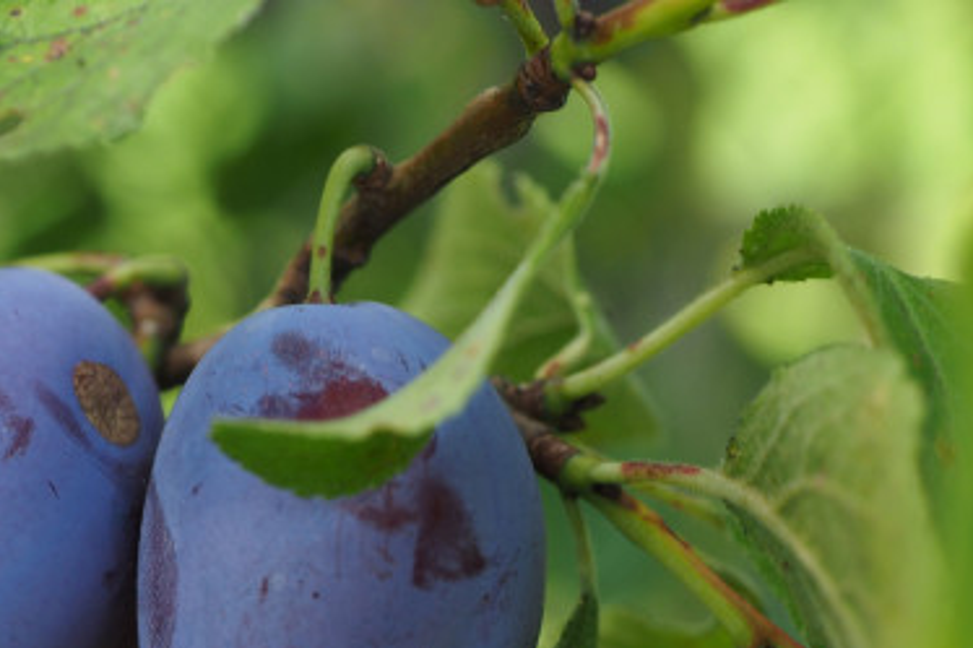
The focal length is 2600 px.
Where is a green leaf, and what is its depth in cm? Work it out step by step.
Position in the image: (414, 402)
Edge pixels: (279, 485), (602, 167)
Size in the image = sqrt((602 - 279)**2 + (485 - 167)**2) = 453 px
Physical size ~ 3.2 cm
Distance from the camera = focal length * physical size / size in the image = 2600 * 3.2 / 453 = 18.4 cm
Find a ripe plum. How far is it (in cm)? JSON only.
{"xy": [331, 597], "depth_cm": 19.9}
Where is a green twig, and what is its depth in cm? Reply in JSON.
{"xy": [721, 597], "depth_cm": 21.4}
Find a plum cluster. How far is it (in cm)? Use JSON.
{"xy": [55, 542], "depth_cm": 21.6}
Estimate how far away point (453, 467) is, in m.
0.20
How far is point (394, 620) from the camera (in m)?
0.20
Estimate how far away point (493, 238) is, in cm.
28.2
